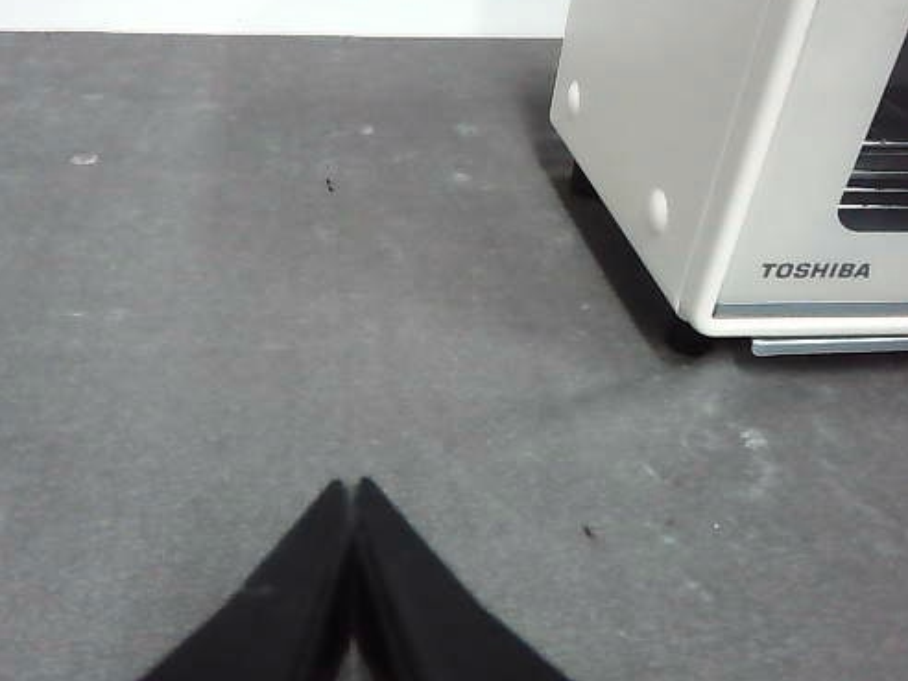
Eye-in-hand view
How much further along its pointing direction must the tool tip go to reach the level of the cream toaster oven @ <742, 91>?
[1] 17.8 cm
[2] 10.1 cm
1
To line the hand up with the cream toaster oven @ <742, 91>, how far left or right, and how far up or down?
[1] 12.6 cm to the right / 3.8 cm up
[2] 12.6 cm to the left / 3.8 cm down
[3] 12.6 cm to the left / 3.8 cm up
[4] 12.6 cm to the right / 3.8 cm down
1
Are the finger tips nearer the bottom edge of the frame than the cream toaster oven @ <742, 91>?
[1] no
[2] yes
2
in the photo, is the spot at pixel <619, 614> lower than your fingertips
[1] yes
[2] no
1
